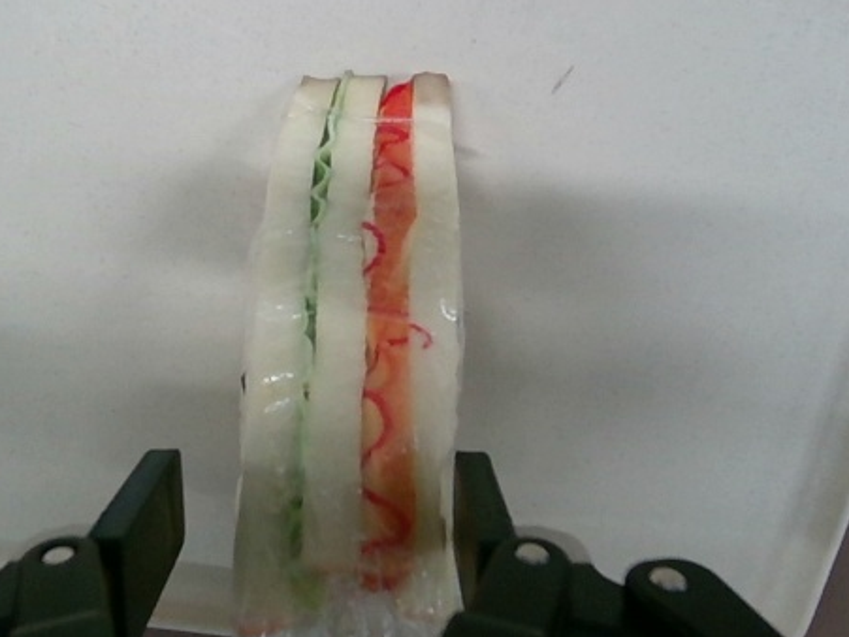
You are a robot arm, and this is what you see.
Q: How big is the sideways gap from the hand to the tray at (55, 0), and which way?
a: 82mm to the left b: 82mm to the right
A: a
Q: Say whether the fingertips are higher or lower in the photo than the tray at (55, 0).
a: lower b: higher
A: a
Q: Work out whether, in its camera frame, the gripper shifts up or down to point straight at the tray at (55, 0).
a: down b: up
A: b
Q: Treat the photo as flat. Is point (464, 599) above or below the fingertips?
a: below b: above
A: a
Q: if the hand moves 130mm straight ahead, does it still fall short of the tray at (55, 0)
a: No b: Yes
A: a
